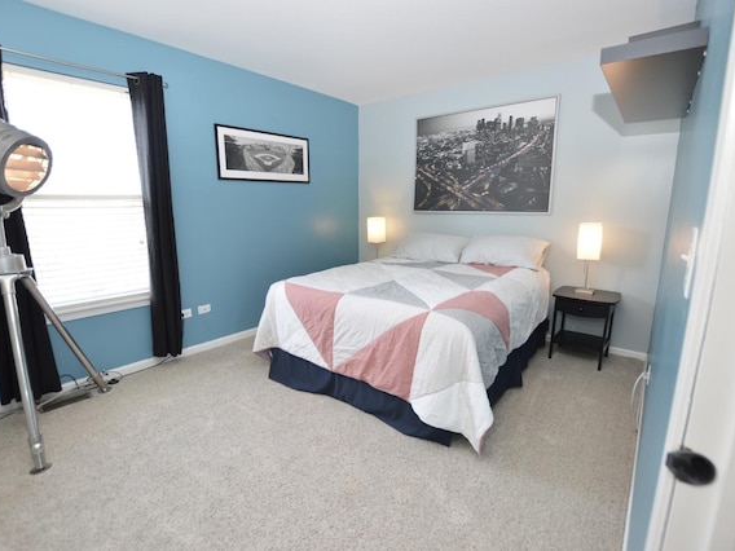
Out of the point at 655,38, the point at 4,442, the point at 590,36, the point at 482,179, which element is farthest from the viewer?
the point at 482,179

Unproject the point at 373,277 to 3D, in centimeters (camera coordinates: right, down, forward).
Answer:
(4, 1, 288)

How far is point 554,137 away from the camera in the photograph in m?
3.30

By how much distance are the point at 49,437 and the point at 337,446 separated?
1638 millimetres

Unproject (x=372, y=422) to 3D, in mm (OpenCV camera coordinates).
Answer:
(22, 888, 2198)

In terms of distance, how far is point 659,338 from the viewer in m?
1.34

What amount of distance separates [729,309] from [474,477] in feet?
5.31

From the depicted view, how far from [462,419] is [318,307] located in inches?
43.6

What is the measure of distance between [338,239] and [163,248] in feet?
6.89

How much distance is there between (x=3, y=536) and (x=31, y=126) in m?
2.26

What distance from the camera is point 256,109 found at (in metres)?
3.41

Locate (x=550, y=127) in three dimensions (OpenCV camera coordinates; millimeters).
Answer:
(1624, -1322, 3300)

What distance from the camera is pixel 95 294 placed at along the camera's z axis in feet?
8.51

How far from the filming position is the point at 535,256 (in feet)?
10.7

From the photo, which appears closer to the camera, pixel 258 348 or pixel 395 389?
pixel 395 389

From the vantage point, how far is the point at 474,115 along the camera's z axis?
3663 millimetres

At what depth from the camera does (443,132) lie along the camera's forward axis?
387 centimetres

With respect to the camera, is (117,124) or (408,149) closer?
(117,124)

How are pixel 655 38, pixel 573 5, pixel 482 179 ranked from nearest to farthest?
pixel 655 38
pixel 573 5
pixel 482 179

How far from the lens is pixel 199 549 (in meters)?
1.38

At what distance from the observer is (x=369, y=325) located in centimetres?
218

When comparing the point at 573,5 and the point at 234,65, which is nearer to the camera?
the point at 573,5

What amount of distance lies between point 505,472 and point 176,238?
9.35 ft
